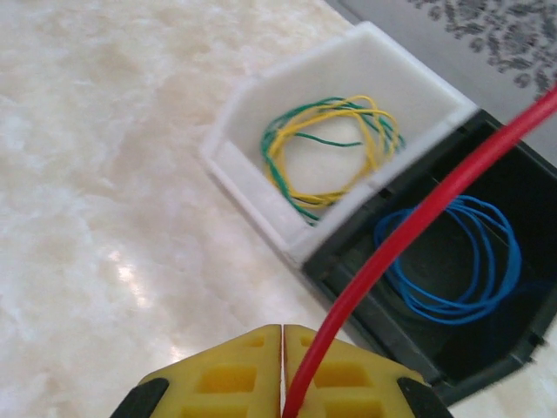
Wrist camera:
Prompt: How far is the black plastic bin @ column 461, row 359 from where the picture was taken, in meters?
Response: 0.214 m.

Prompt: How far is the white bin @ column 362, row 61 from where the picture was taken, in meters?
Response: 0.305 m.

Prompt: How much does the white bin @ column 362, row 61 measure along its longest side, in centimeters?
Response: 18.6 cm.

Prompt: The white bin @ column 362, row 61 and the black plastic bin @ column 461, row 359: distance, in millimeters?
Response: 249 mm.

